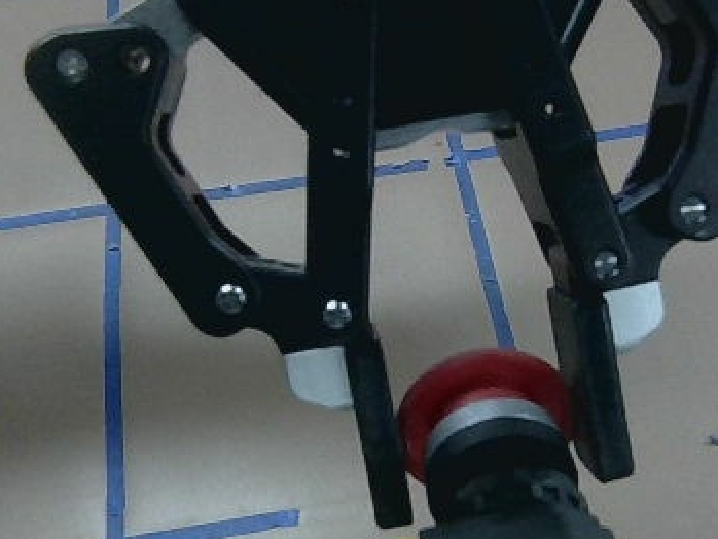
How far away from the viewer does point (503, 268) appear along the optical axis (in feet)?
2.008

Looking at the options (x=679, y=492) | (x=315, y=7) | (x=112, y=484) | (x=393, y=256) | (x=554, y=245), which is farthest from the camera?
(x=393, y=256)

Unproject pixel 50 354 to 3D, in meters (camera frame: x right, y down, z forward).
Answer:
(-0.189, 0.053, 0.605)

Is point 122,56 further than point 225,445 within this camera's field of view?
No

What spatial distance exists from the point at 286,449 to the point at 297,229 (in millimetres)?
159

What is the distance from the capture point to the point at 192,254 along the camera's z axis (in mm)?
182

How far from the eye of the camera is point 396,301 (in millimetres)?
605

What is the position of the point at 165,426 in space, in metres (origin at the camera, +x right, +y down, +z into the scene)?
(-0.113, 0.093, 0.570)

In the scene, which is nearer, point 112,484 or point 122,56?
point 122,56

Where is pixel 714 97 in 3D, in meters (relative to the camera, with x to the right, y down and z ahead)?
(0.068, -0.033, 0.180)

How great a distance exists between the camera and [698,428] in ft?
1.760

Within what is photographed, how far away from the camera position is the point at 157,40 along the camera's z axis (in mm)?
173

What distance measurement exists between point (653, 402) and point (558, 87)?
0.416 meters

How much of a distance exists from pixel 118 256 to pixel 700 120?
20.26 inches

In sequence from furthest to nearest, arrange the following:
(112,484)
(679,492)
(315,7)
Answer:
(112,484) > (679,492) > (315,7)

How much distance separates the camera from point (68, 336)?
612 millimetres

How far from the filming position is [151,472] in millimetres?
554

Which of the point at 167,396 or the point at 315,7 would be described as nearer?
the point at 315,7

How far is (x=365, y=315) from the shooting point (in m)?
0.186

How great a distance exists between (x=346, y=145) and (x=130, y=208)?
41 mm

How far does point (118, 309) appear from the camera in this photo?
62.0 centimetres

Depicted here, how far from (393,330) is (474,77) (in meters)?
0.426

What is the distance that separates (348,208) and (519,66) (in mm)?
40
